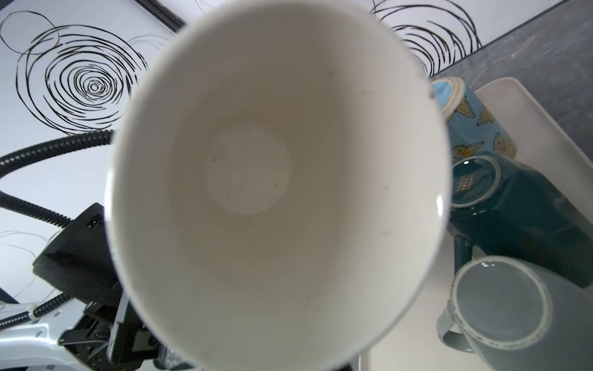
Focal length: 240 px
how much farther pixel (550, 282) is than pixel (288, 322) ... 72 millimeters
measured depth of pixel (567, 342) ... 128 millimeters
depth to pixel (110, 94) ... 675 millimeters
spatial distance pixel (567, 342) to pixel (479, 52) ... 479 millimeters
